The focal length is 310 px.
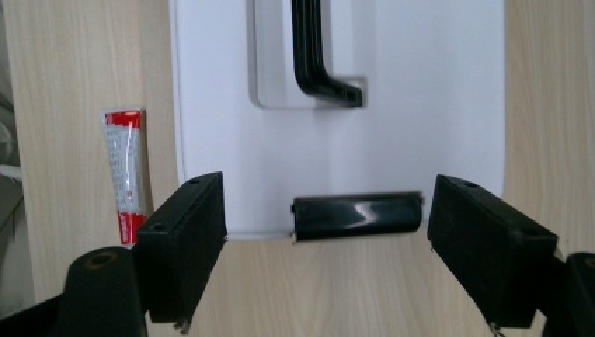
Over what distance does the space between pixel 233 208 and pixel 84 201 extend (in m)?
0.199

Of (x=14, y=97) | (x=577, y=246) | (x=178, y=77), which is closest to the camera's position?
(x=178, y=77)

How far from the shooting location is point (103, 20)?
26.6 cm

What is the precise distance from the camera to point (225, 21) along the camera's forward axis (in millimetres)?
144

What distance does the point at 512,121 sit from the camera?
1.106 ft

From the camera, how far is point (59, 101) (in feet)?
0.861

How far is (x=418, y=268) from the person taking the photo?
325mm

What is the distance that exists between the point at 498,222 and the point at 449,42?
126mm

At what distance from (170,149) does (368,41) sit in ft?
0.662

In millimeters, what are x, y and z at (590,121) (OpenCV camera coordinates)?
(341, -54, 353)

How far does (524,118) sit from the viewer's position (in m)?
0.339

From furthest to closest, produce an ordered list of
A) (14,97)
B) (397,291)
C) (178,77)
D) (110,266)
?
1. (397,291)
2. (14,97)
3. (178,77)
4. (110,266)

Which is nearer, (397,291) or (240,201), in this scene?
(240,201)

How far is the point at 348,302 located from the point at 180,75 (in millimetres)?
272

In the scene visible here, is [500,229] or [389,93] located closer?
[500,229]

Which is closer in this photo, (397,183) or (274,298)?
(397,183)

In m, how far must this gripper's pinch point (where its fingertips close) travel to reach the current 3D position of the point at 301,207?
0.041

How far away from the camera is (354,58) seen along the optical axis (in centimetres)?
15.4

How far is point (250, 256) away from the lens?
11.58 inches

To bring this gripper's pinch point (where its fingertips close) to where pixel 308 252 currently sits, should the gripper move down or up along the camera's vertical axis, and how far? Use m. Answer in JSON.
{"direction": "down", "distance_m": 0.077}

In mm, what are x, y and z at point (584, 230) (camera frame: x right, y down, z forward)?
(340, 74, 359)

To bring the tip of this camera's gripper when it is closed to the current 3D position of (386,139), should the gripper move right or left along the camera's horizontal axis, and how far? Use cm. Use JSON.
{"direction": "right", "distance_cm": 3.8}

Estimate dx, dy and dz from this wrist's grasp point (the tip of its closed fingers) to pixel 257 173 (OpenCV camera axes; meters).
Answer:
(-0.028, -0.004, 0.036)

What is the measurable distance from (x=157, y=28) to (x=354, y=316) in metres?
0.338

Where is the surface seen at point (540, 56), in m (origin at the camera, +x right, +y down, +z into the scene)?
(0.274, -0.125, 0.340)

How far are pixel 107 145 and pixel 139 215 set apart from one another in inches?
2.69

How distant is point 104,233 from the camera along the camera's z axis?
0.891 feet
